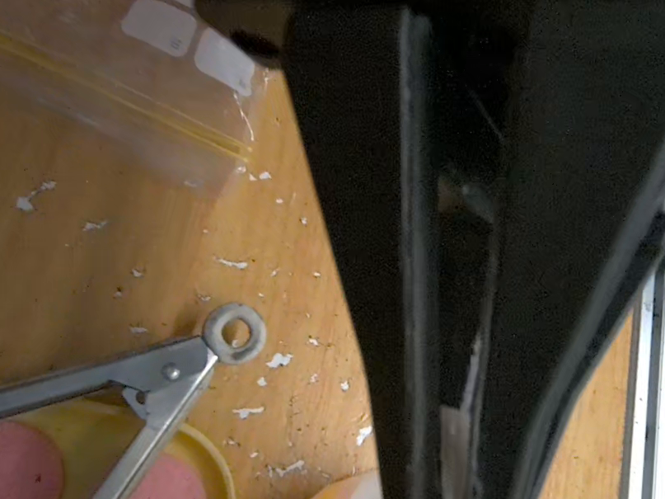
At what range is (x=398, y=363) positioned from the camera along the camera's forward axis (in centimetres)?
7.7

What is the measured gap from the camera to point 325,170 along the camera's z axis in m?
0.078

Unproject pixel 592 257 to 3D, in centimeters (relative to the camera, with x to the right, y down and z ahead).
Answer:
(3.1, 0.1, 6.2)

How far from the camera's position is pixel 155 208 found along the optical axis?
10.40 inches

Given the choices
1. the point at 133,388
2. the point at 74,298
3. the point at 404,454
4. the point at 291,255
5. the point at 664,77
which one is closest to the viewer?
the point at 664,77

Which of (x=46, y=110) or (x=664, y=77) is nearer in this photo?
(x=664, y=77)

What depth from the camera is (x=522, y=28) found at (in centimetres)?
6.6

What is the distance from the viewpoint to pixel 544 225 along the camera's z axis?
0.064 meters

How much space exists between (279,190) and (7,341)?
122mm

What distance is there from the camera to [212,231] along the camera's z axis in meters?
0.266

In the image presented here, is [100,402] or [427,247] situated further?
[100,402]

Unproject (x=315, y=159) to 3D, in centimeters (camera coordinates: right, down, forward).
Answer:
(-0.2, -1.1, 7.8)

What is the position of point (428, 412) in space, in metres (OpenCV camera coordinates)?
(0.014, 0.023, 0.079)

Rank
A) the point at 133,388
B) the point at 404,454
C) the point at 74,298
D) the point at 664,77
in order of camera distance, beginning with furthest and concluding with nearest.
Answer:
the point at 74,298, the point at 133,388, the point at 404,454, the point at 664,77

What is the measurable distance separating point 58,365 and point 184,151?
0.328 feet

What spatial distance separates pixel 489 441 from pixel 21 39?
0.269 m

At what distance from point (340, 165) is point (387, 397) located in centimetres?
3.1

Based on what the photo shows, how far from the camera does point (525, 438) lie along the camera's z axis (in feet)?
0.235

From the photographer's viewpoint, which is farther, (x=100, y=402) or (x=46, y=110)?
(x=46, y=110)

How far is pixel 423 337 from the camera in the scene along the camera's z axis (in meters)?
0.076

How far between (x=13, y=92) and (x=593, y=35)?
25.9 centimetres

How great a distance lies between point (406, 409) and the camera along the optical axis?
0.078m

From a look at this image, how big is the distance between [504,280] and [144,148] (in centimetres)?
23.1
